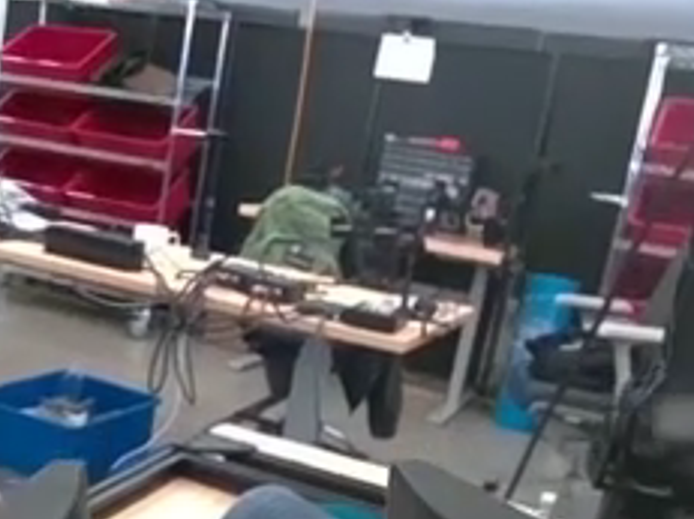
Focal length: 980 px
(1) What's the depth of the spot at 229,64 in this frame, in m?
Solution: Around 5.75 m.
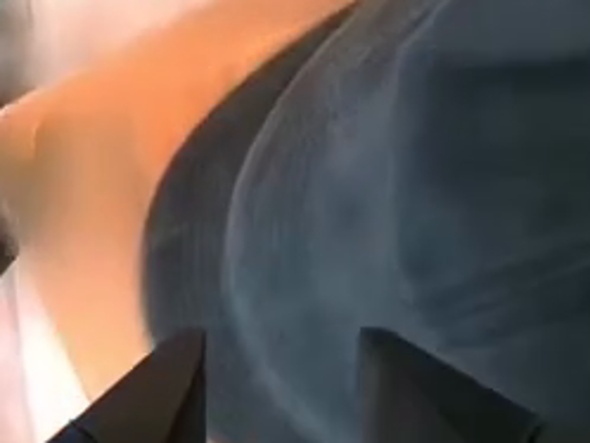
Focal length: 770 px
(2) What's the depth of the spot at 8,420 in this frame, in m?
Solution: Around 0.36 m.
